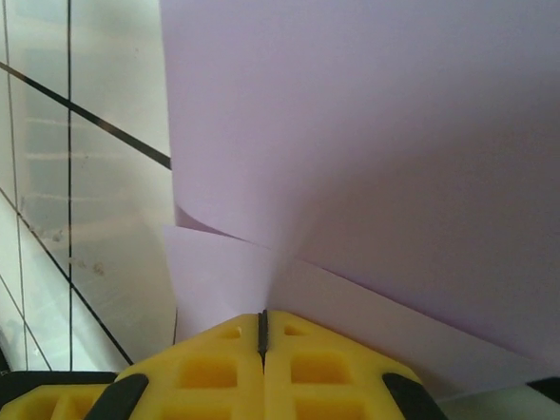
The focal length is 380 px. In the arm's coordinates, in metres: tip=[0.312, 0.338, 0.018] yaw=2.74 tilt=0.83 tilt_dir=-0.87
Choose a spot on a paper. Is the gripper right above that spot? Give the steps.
Paper: pixel (224, 276)
Where the gripper would land: (281, 325)
Error right in the image ≈ -0.022 m
Error up in the image ≈ 0.008 m
Image right, in the arm's axes = (cos(yaw), sin(yaw)) = (cos(2.74), sin(2.74)) = (-0.920, 0.391)
Image up, in the arm's axes = (-sin(yaw), cos(yaw)) = (-0.391, -0.920)
Move = error right · image right + error up · image up = -0.022 · (-0.920, 0.391) + 0.008 · (-0.391, -0.920) = (0.017, -0.016) m
Target = tip + move = (0.312, 0.338) + (0.017, -0.016) = (0.329, 0.322) m
Length of the move = √(0.017² + (-0.016)²) = 0.023 m
Lined up (within 0.02 m)? 0.023 ≥ 0.02, so no
